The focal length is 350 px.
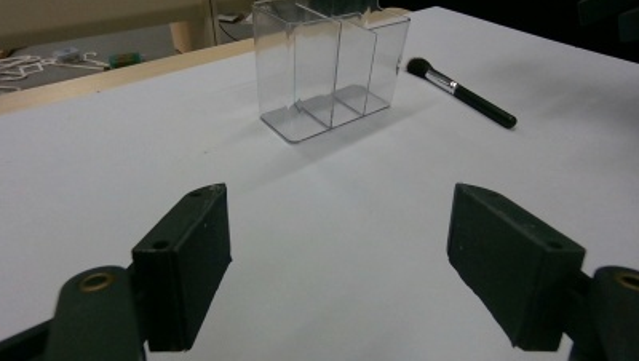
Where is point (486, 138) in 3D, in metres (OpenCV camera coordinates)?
(0.158, -0.040, 0.330)

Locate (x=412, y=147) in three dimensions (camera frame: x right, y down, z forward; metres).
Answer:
(0.084, -0.029, 0.312)

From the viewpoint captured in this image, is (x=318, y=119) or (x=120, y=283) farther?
(x=318, y=119)

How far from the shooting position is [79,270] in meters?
0.200

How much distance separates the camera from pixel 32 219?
8.91 inches

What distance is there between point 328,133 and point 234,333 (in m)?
0.195

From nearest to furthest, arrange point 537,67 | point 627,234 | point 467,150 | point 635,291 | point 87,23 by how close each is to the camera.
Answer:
point 635,291
point 627,234
point 467,150
point 537,67
point 87,23

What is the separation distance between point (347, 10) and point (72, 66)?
216.6 cm

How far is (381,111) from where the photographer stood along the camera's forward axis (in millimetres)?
356

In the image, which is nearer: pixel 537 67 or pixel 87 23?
pixel 537 67

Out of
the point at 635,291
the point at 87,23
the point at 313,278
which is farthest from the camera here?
the point at 87,23

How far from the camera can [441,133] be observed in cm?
33.2

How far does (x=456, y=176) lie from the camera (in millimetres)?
285

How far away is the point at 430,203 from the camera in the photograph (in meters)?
0.260

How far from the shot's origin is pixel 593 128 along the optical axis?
13.97 inches

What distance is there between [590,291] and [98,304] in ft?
0.303

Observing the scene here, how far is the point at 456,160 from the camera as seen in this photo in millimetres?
301

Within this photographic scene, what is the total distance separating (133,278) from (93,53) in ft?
8.009

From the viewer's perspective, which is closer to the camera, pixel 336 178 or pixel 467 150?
pixel 336 178

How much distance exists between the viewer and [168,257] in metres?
0.068

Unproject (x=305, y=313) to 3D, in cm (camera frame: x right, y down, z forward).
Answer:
(-0.7, 7.3, 18.9)

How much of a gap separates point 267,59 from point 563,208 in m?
0.256

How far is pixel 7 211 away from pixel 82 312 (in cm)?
24.4
